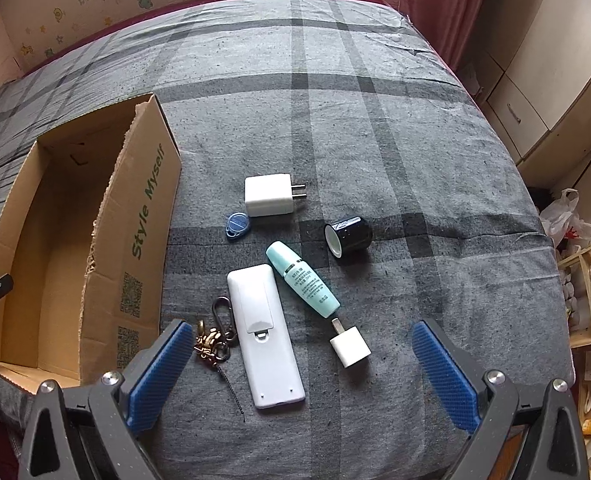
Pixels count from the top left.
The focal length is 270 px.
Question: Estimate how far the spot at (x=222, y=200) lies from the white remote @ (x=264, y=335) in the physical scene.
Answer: 6.3 inches

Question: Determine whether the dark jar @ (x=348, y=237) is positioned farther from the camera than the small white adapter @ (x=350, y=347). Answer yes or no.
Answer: yes

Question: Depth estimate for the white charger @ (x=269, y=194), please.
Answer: 10.9 inches

